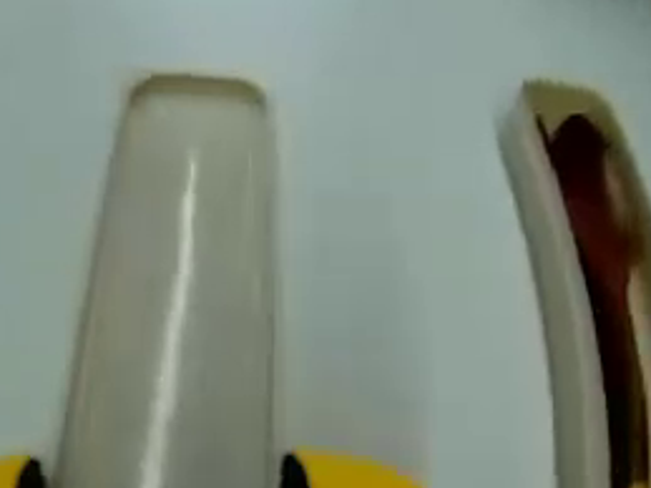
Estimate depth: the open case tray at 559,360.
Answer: 15.9 cm.
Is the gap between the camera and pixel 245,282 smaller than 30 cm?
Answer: Yes.
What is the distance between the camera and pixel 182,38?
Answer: 21.4 cm.
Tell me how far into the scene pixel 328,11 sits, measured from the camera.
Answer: 23.6 cm.
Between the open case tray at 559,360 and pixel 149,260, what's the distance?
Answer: 13.2 cm.
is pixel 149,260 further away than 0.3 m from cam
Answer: No.
